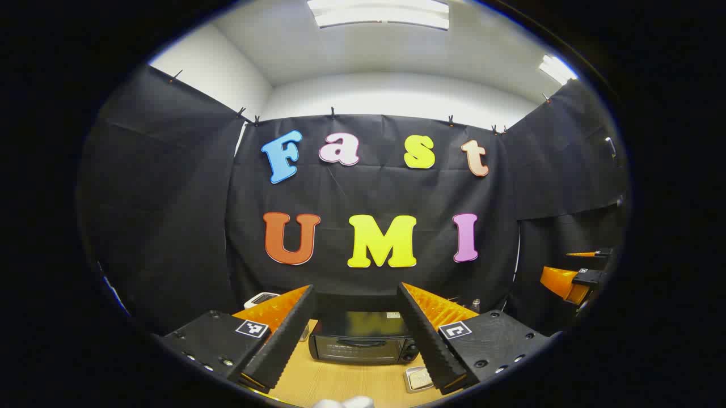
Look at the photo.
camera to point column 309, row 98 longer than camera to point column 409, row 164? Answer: Yes
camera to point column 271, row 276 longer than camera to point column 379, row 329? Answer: Yes
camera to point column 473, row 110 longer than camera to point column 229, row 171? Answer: Yes
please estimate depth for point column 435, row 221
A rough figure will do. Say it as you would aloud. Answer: Eighty-nine centimetres
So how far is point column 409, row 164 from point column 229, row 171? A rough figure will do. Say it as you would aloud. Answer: One hundred six centimetres
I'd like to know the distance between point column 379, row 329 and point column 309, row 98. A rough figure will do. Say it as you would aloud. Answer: Two hundred nine centimetres
